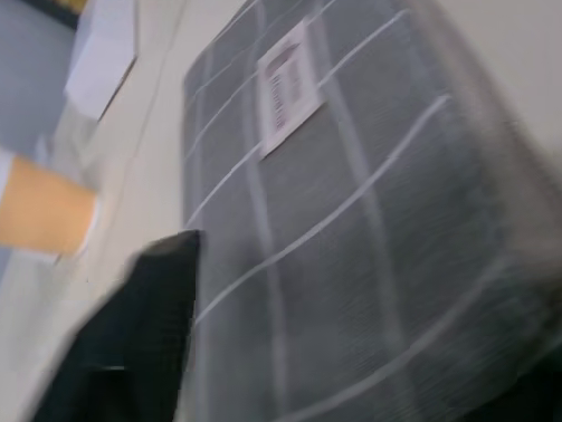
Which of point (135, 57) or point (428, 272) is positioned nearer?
point (428, 272)

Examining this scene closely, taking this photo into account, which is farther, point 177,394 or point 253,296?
point 253,296

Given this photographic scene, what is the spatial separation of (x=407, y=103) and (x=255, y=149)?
0.056 meters

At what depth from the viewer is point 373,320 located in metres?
0.086

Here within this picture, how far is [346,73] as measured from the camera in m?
0.125

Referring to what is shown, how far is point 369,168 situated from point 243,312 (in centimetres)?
5.0

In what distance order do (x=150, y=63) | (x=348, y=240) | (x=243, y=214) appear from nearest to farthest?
1. (x=348, y=240)
2. (x=243, y=214)
3. (x=150, y=63)

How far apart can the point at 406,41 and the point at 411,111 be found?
0.064 feet

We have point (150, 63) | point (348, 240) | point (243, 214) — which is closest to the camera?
point (348, 240)

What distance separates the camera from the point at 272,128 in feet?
0.468

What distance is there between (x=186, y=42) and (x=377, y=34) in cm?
22.0

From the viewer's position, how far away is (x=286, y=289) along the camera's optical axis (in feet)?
0.357

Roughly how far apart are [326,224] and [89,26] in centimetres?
38.6

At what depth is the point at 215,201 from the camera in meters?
0.152

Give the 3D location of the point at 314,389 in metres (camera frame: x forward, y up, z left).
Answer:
(0.091, -0.037, -0.007)

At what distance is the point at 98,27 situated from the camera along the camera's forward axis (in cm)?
39.0

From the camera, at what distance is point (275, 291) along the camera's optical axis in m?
0.112

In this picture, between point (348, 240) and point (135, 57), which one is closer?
point (348, 240)

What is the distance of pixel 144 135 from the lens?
1.011 feet

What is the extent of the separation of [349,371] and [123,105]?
1.153 feet

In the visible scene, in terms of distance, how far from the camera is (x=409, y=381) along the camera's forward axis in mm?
76

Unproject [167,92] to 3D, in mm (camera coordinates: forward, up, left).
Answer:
(303, 83, 79)

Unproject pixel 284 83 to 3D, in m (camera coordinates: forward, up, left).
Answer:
(0.148, 0.043, -0.001)
